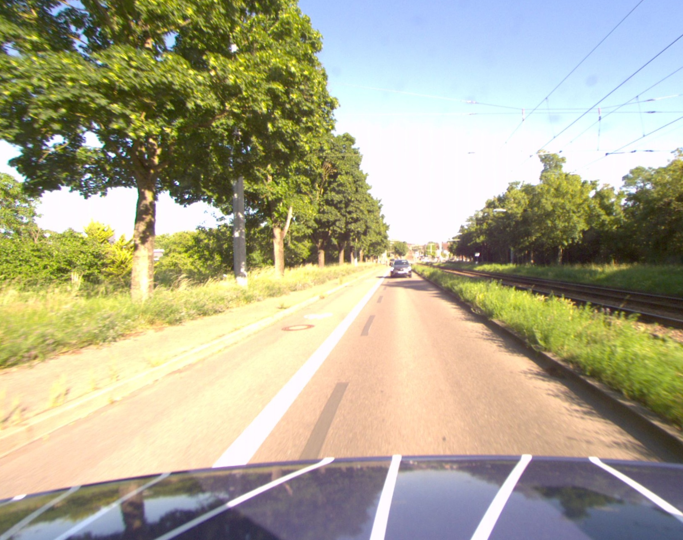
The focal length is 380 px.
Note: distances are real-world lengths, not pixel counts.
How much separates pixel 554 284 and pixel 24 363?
2210 centimetres

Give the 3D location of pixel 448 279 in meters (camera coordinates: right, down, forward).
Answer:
(5.79, 0.49, 19.52)

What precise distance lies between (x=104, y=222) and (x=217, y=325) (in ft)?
119

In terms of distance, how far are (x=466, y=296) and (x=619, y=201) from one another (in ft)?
116

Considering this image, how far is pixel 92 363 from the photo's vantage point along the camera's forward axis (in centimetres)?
688

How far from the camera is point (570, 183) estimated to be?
3871 cm

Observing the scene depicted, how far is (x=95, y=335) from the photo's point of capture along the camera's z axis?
7.86 meters

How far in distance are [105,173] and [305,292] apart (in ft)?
32.8

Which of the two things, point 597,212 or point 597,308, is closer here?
point 597,308

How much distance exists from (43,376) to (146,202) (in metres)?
5.46

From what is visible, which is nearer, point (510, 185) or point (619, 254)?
point (619, 254)

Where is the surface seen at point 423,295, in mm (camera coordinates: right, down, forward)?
(3741, 1147, 16584)

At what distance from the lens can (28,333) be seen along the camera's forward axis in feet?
23.4

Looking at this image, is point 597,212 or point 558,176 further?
point 558,176

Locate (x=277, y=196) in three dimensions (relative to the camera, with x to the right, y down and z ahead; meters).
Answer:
(-3.02, -3.74, 20.17)

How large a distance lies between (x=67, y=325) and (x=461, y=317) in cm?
858

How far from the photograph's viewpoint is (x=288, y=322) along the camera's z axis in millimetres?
11616

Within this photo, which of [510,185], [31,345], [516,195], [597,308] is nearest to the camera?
[31,345]

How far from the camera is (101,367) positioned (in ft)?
21.7

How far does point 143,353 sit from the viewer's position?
295 inches

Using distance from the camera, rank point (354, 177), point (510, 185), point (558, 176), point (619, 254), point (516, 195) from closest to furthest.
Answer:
1. point (354, 177)
2. point (619, 254)
3. point (558, 176)
4. point (516, 195)
5. point (510, 185)

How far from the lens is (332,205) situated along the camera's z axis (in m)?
32.5

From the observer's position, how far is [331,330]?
9432 mm
